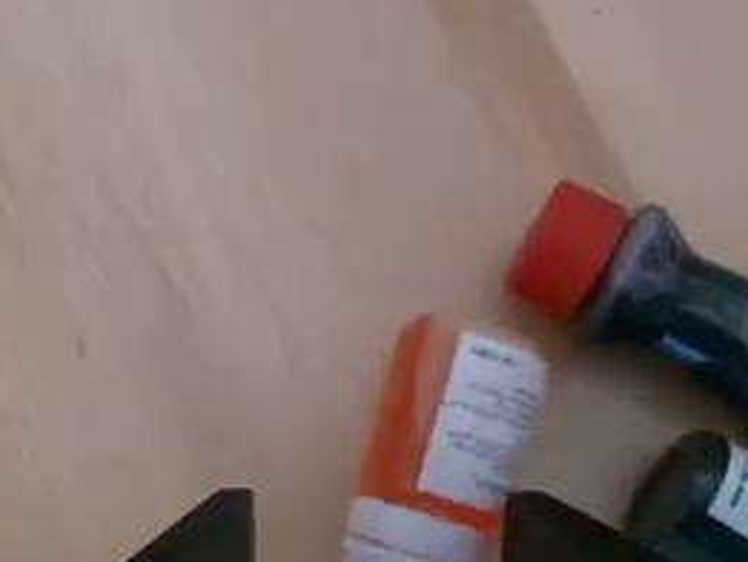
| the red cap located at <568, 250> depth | 11 cm |
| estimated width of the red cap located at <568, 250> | 1 cm |
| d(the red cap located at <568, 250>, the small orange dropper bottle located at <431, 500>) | 4 cm |
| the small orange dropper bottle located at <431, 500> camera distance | 11 cm |
